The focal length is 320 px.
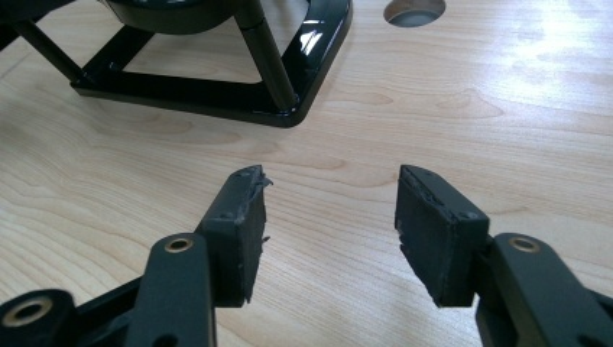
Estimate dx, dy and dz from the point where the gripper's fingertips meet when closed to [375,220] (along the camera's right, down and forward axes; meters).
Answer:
(0.030, 0.020, 0.062)

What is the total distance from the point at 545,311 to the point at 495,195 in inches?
5.13

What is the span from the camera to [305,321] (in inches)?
6.11

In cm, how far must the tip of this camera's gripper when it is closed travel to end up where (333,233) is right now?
7.0

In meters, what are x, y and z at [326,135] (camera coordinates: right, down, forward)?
(0.014, -0.026, 0.216)

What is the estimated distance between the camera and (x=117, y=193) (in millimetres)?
237

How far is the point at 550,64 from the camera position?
0.199 meters

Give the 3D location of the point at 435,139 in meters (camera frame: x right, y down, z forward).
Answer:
(0.080, -0.021, 0.192)

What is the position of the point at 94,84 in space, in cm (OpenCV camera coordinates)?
(-21.1, -8.9, 31.2)

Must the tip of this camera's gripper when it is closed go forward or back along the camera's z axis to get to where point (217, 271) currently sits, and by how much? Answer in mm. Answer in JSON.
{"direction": "back", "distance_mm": 39}

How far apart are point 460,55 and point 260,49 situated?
143mm

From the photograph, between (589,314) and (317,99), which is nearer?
(589,314)

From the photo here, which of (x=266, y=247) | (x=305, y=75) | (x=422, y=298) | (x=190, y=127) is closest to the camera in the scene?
(x=422, y=298)

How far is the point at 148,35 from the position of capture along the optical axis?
0.356 meters

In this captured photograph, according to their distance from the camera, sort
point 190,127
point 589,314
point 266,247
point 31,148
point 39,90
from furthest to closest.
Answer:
point 39,90
point 31,148
point 190,127
point 266,247
point 589,314

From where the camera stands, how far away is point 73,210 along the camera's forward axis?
24.0 centimetres

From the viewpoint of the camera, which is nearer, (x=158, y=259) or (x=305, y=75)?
(x=158, y=259)

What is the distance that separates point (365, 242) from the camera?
0.555 feet

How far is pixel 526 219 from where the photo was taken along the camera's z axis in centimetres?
15.4

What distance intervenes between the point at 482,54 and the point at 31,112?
437mm

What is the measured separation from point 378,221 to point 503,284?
0.113m

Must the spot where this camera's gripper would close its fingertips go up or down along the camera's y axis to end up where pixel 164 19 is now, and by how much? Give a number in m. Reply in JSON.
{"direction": "up", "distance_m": 0.083}

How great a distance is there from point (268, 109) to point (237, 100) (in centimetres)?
3.0

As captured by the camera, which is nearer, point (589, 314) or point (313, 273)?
point (589, 314)

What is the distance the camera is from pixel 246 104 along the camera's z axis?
9.27 inches

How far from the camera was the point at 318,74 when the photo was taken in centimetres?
23.7
